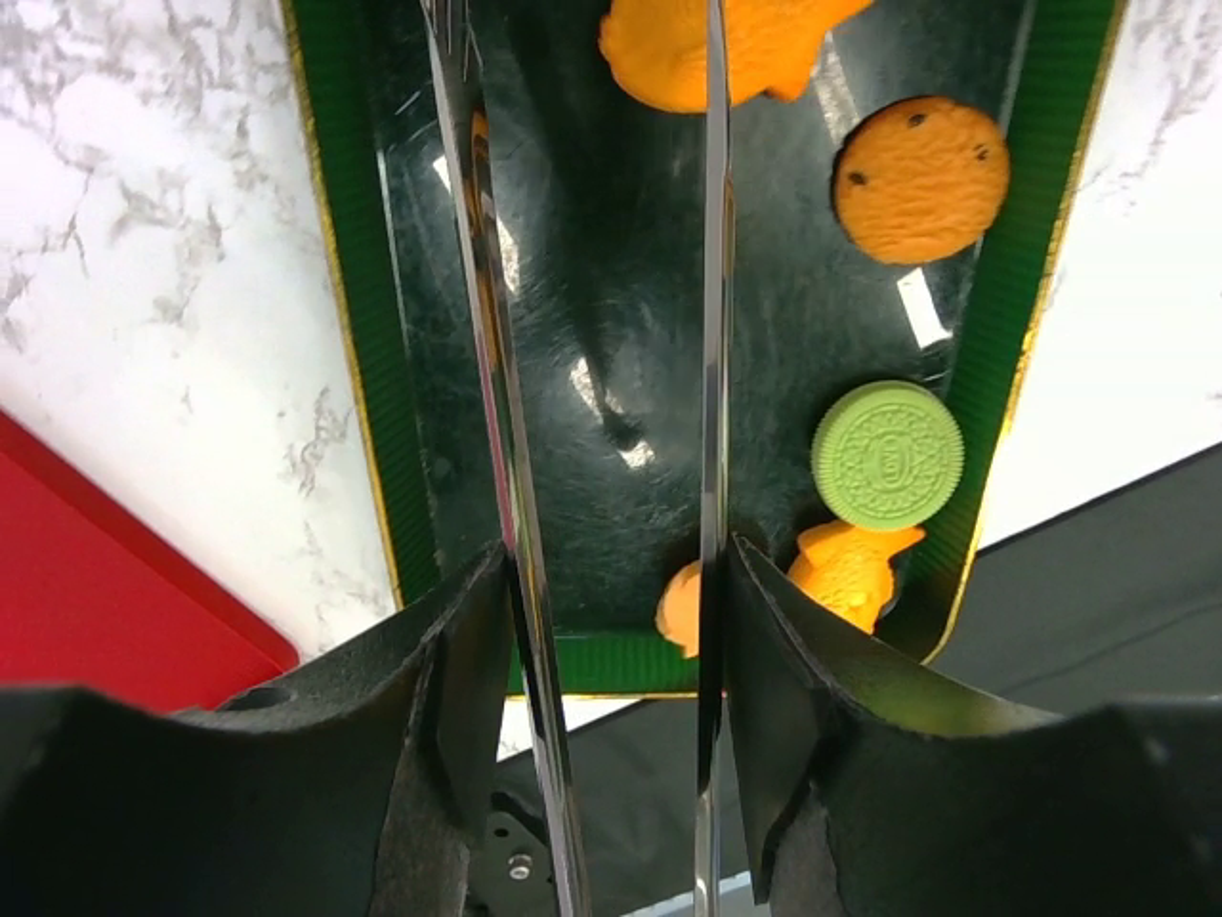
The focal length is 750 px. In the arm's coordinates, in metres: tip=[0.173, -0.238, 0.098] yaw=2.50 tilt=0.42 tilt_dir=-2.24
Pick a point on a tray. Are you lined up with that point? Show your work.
Tray: pixel (596, 172)
Going straight down, the gripper lands at: (612, 395)
Offset right in the image ~ -0.004 m
Offset up in the image ~ 0.063 m
Image right, in the arm's axes = (cos(yaw), sin(yaw)) = (cos(2.50), sin(2.50)) = (-0.801, 0.598)
Image up, in the arm's axes = (-sin(yaw), cos(yaw)) = (-0.598, -0.801)
Move = offset right * image right + offset up * image up = -0.004 * (-0.801, 0.598) + 0.063 * (-0.598, -0.801) = (-0.034, -0.053) m
Goal = tip + move = (0.173, -0.238) + (-0.034, -0.053) = (0.139, -0.291) m
Distance to move = sqrt((-0.034)**2 + (-0.053)**2) = 0.063 m
Lined up (within 0.02 m)? 0.063 >= 0.02, so no
